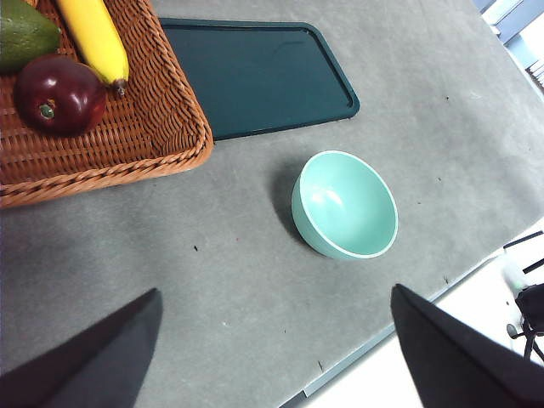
(1) What planar nudge makes the fingers point straight at the green fruit located at (25, 32)? [meters] Use a full sentence.
Solution: Along its own axes, the gripper should go toward the green fruit located at (25, 32) by 0.201 m left and 0.092 m up.
(2) Compared with the jaws, is the wicker basket located at (162, 127) on the left or the right? Use a full sentence.
Solution: The wicker basket located at (162, 127) is positioned to the gripper's left.
(3) gripper to the banana located at (96, 38) move?? left right up down fwd back
[meters] Use a full sentence.
Solution: Your fingertips get to the banana located at (96, 38) if you move the hand 0.161 m left, 0.088 m up and 0.266 m forward.
(4) Relative to where the hand is now, is the plum located at (59, 94) left or right? Use a full sentence.
Solution: To reach the plum located at (59, 94), the hand has to go left.
(5) For this image, determine the depth of the green fruit located at (25, 32). [meters] Use a full sentence.
Solution: The green fruit located at (25, 32) sits 0.305 m from the camera.
(6) How far must the jaws travel forward to reach the level of the wicker basket located at (162, 127)? [meters] Use a full sentence.
Solution: The approach depth from the fingertips to the wicker basket located at (162, 127) is about 0.258 m.
